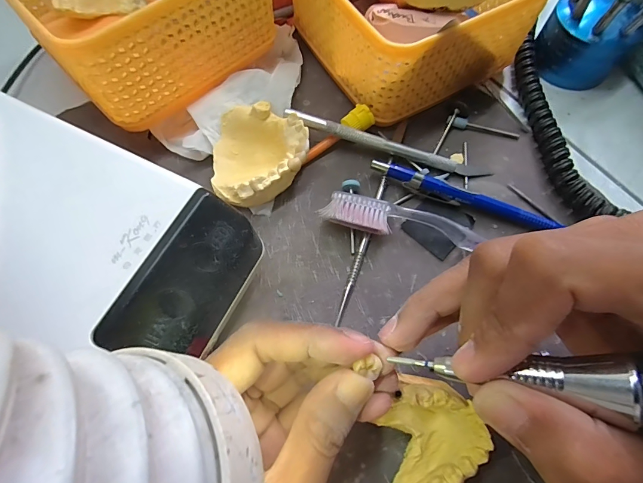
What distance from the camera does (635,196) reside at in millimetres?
229

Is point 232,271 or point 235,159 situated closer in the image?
point 232,271

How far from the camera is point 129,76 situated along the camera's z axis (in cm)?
19.0

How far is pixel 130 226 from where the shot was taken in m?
0.144

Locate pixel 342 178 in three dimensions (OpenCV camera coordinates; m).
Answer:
(0.014, -0.041, 0.231)

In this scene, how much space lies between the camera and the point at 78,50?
0.545ft

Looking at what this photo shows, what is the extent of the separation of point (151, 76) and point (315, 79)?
0.376 feet

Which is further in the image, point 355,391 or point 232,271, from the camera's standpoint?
point 232,271

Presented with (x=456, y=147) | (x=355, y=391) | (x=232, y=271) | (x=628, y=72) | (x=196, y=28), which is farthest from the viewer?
(x=628, y=72)

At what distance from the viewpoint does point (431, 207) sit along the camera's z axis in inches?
8.71

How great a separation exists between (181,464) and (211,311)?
0.098 metres

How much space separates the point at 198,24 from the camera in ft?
0.648

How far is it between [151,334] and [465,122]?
226 millimetres

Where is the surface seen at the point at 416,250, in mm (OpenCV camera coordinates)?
(57, 6, 211)

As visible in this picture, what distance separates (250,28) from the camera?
0.224 m

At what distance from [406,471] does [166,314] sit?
0.421 ft

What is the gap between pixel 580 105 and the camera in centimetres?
25.4

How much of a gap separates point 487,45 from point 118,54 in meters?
0.214

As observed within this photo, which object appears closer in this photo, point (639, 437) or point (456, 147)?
point (639, 437)

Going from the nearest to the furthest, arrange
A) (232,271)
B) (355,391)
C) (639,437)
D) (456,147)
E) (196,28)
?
1. (639,437)
2. (355,391)
3. (232,271)
4. (196,28)
5. (456,147)

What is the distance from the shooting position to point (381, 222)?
20.2cm

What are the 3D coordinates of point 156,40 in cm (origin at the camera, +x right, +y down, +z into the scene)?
(-8.8, -10.7, 18.8)

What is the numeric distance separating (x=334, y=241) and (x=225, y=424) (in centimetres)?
15.0
